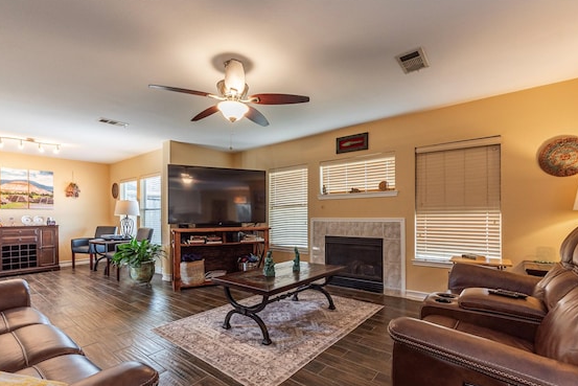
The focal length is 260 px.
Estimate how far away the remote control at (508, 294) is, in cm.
168.3
